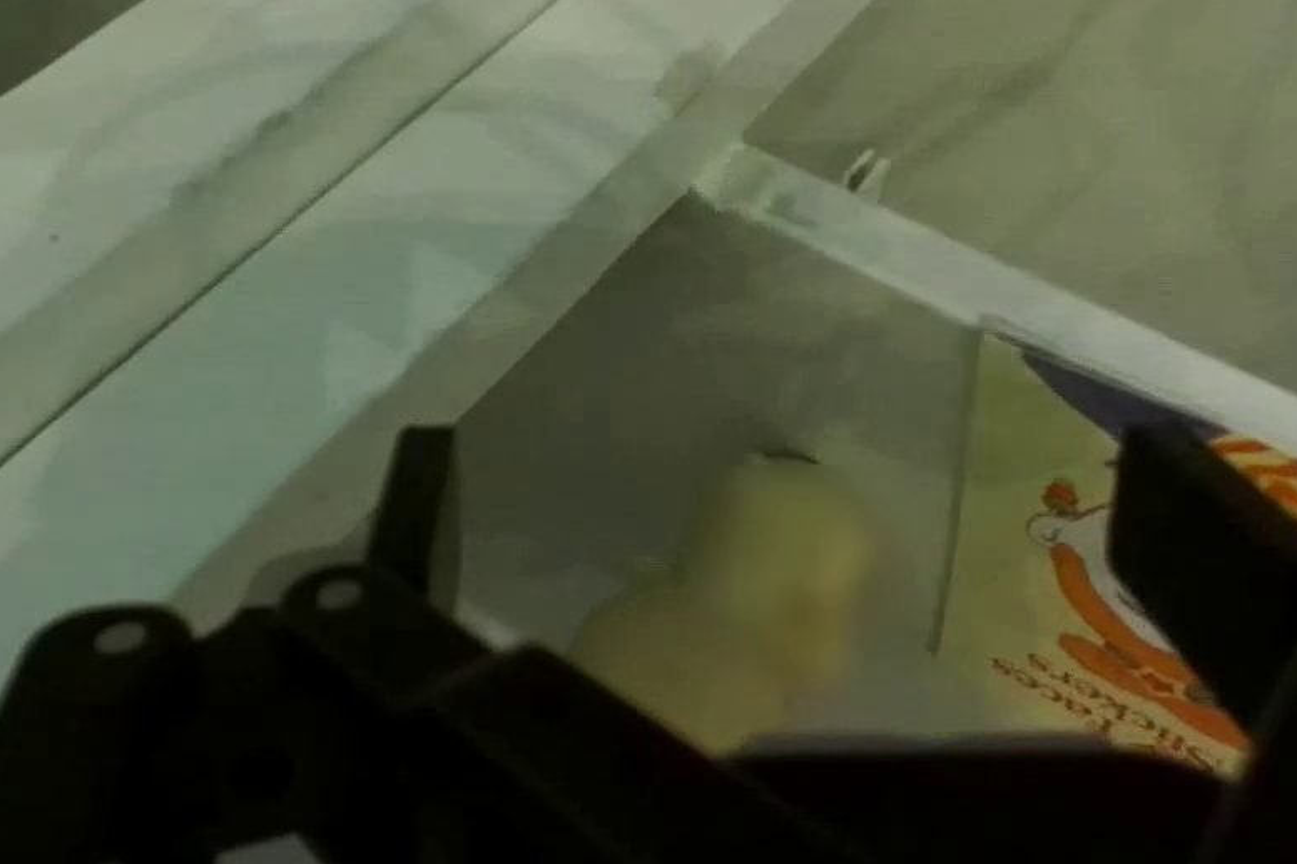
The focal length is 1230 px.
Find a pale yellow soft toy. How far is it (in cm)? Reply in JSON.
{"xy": [716, 639], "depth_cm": 29.7}
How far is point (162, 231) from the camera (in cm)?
22.5
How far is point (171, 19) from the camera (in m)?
0.252
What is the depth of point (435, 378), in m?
0.231
